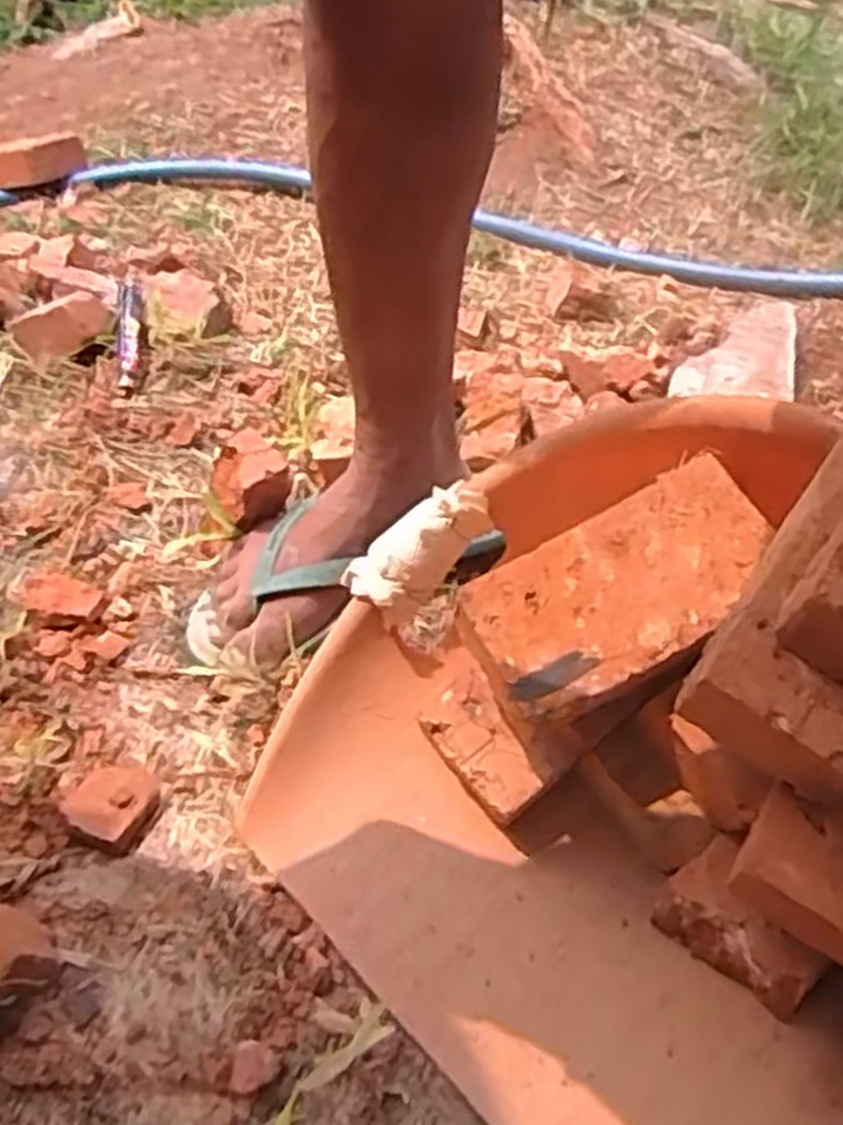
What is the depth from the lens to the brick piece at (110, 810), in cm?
55.3
